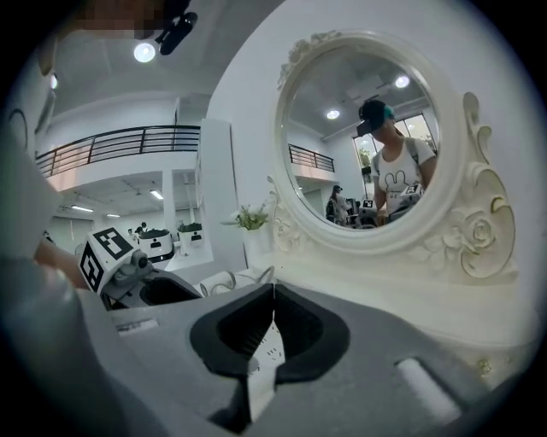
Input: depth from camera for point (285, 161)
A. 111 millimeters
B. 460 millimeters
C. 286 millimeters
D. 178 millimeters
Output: B.
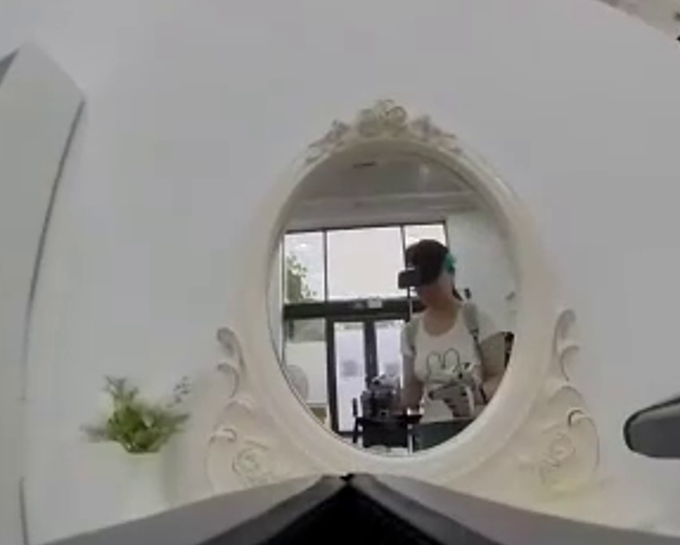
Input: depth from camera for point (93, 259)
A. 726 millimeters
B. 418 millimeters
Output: A.
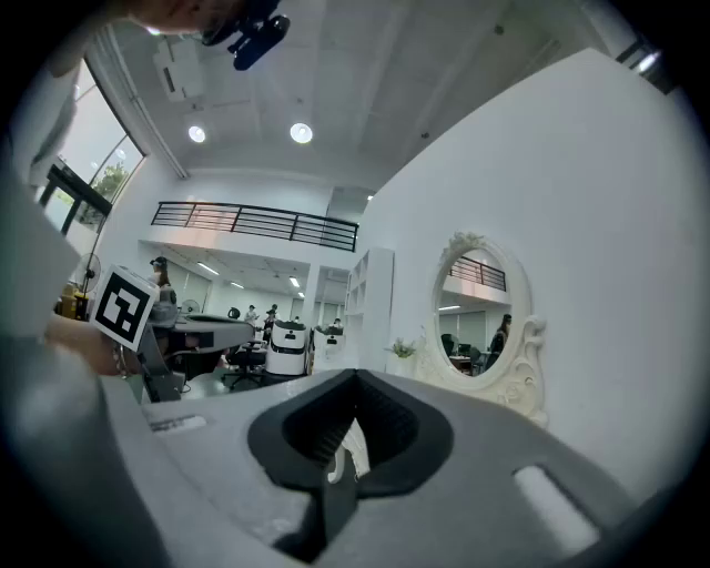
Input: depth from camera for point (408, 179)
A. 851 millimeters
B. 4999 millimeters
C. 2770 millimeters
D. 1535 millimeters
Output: D.
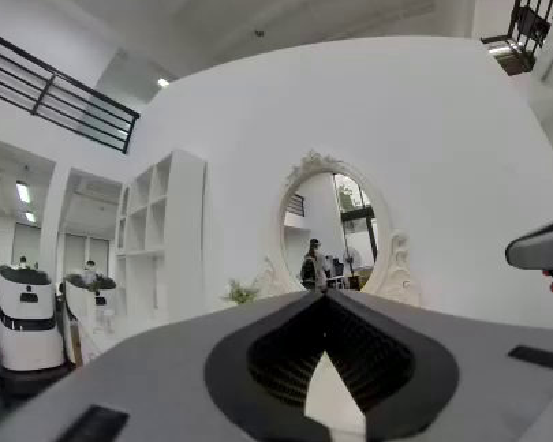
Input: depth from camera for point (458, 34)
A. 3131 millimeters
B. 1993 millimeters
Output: B.
